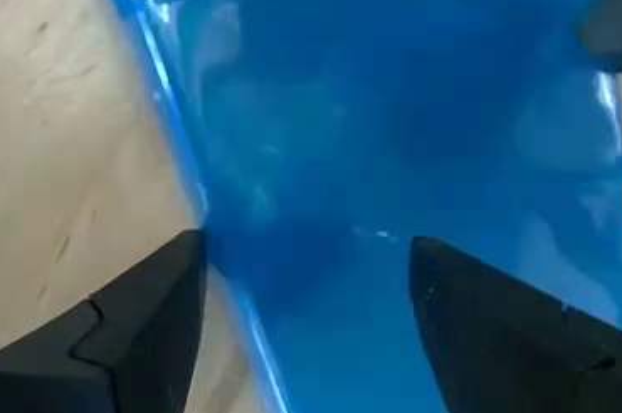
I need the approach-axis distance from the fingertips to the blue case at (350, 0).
0.03 m
